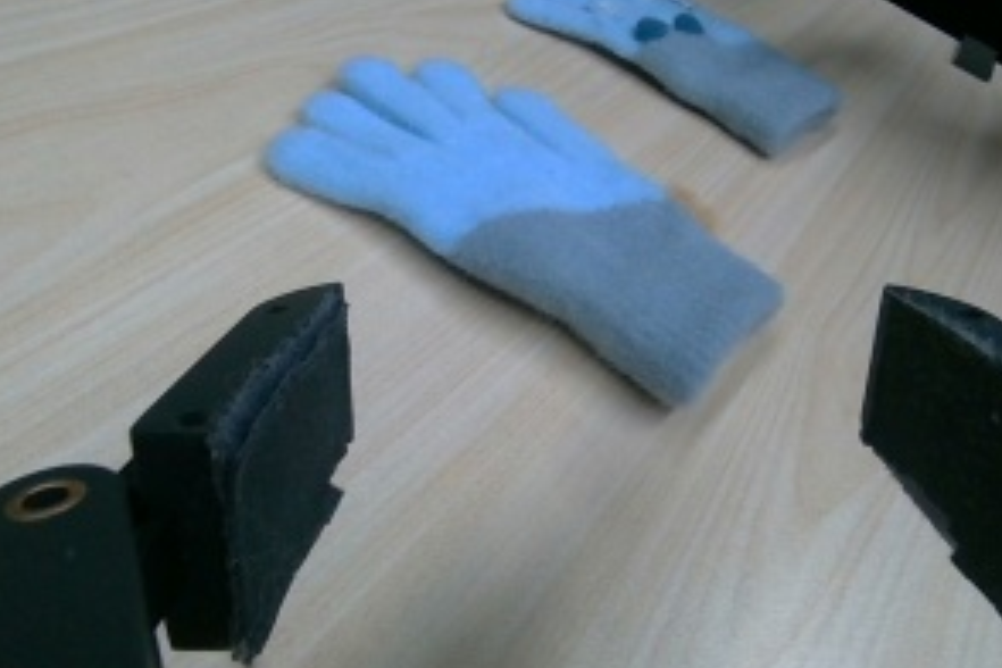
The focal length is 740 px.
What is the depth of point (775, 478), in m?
0.171
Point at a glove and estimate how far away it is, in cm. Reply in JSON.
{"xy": [468, 165], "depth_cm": 19.7}
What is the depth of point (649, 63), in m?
0.271
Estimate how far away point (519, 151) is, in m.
0.207
